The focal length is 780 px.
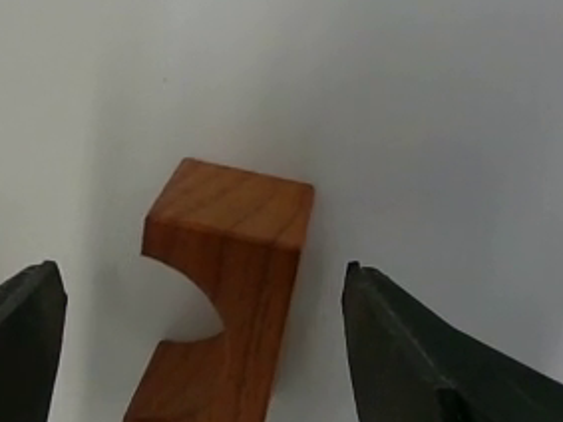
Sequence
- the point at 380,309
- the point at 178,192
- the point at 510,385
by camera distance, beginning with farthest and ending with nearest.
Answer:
the point at 178,192 > the point at 380,309 > the point at 510,385

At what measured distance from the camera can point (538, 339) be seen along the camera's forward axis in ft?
0.577

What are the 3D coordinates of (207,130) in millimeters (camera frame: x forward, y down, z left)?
(165, -17, 16)

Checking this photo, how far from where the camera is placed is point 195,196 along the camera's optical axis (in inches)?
6.00

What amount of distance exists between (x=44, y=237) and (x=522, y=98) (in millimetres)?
111

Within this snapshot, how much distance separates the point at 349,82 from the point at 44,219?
3.09 inches

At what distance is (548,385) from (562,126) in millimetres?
77

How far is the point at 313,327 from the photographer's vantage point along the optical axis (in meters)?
0.183

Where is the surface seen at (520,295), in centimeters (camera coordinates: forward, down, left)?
(17.2, 1.8, -5.1)

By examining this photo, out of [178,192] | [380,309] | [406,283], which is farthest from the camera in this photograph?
[406,283]

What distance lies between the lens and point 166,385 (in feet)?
0.574

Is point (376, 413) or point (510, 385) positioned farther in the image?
point (376, 413)

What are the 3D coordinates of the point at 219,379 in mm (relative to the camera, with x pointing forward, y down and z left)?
(161, 35, 13)

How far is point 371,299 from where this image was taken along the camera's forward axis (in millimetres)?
125

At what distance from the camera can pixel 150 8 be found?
155 mm

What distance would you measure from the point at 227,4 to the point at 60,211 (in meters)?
0.064

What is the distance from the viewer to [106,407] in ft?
0.666

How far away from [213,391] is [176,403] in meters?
0.012

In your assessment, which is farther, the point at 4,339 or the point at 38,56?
the point at 38,56

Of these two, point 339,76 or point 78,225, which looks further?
point 78,225

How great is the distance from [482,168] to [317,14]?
0.046m

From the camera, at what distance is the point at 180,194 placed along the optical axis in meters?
0.152

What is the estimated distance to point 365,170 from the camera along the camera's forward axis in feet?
0.539
